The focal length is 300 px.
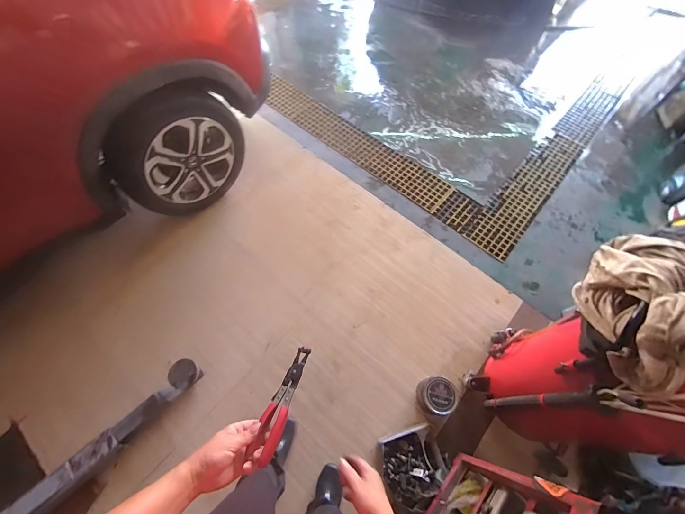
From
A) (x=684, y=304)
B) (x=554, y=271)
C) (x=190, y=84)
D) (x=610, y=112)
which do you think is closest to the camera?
(x=684, y=304)

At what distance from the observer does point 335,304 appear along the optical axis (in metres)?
1.49

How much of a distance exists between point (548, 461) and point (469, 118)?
196.9 cm

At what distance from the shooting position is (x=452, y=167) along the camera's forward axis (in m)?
1.90

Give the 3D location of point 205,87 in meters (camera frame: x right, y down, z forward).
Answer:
(-0.592, -0.731, 1.310)

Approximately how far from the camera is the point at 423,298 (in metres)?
1.54

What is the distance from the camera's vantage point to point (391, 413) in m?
1.26

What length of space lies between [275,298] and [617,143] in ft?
7.95

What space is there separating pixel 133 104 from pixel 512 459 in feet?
6.60

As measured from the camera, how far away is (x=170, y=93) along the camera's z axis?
1.23 m

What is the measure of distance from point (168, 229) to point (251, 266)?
46.4 cm

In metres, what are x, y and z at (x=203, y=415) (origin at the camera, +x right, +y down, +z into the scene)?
(-0.570, 0.650, 1.245)

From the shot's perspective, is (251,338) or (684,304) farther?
(251,338)

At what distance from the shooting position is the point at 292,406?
1231mm

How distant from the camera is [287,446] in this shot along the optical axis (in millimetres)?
1168

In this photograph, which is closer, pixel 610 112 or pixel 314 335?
pixel 314 335

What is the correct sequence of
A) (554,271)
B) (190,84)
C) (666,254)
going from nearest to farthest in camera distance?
(666,254), (190,84), (554,271)

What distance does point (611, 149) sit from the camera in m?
1.98

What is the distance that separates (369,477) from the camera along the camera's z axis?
21.70 inches

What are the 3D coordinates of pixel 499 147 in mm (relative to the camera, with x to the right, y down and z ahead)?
(1010, -704, 1952)

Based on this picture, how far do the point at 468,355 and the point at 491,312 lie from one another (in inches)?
9.67

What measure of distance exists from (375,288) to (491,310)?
1.887 ft
